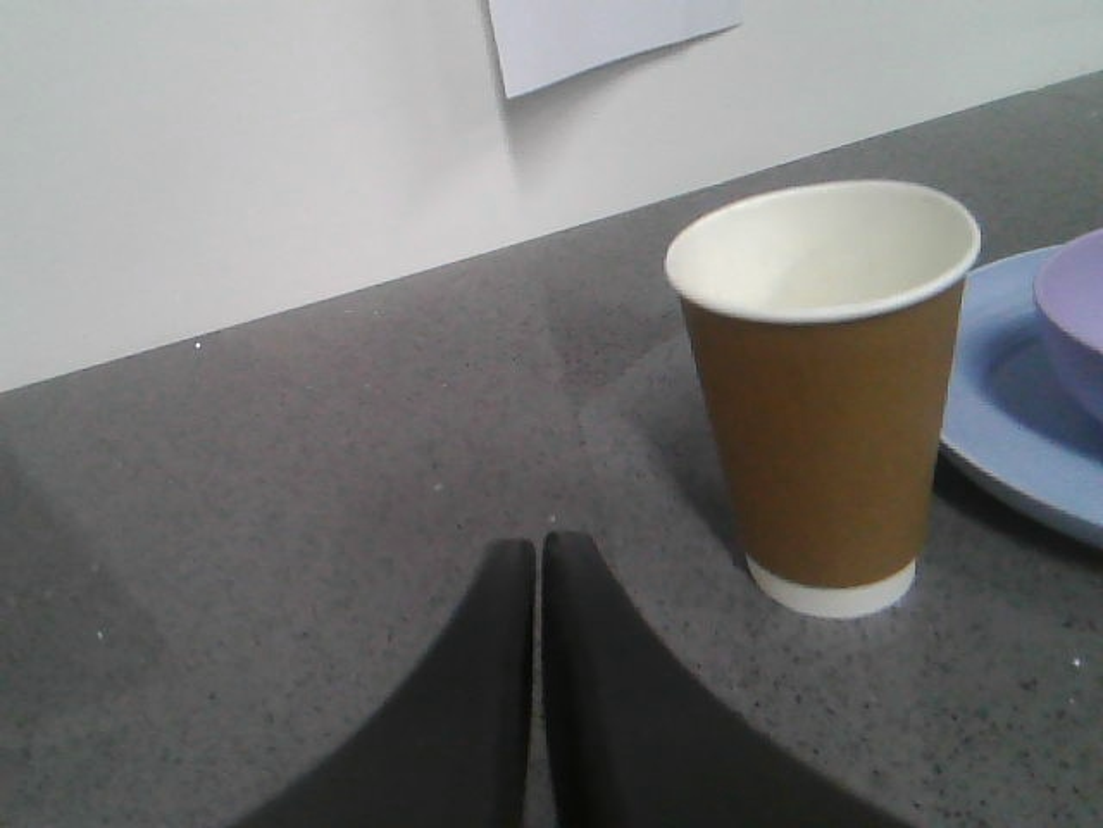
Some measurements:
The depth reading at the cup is 302 millimetres.
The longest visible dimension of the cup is 141 millimetres.
